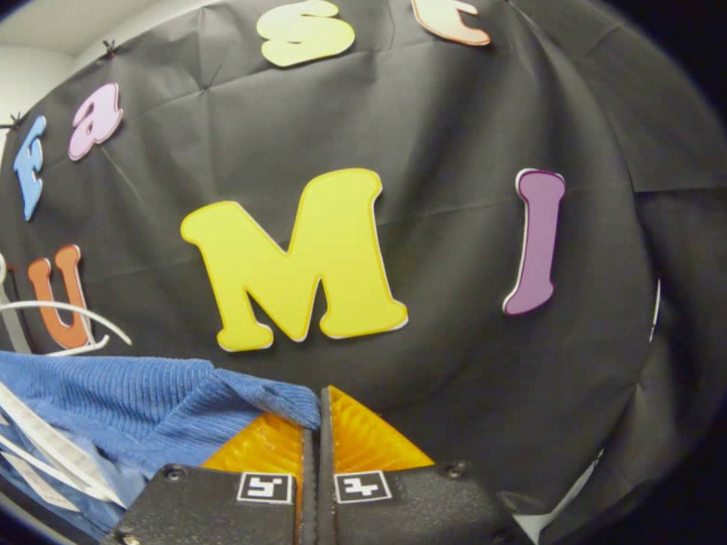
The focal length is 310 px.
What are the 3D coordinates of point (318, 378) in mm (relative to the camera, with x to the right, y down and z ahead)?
(-74, 213, 490)

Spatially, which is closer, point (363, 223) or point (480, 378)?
point (363, 223)

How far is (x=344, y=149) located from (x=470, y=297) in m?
0.354

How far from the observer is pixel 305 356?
48.8cm

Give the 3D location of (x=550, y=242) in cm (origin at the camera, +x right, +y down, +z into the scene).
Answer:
(35.6, -6.3, 47.8)

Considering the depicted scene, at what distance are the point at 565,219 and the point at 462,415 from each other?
1.605 feet

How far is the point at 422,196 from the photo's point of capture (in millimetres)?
468

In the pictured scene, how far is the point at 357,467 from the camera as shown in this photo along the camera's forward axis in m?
0.078

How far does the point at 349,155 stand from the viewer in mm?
462

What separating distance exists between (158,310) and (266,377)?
26.4cm

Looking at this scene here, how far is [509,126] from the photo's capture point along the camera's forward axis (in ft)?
1.470

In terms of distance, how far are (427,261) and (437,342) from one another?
158 mm

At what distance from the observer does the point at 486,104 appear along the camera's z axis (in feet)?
1.469

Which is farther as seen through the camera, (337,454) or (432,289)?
(432,289)

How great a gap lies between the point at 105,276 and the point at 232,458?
2.108 feet

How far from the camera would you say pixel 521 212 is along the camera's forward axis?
18.29 inches

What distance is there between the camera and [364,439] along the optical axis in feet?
0.314

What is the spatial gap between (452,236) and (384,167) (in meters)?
0.169

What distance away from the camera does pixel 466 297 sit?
484 millimetres

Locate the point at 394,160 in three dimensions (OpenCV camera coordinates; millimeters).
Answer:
(57, -211, 462)
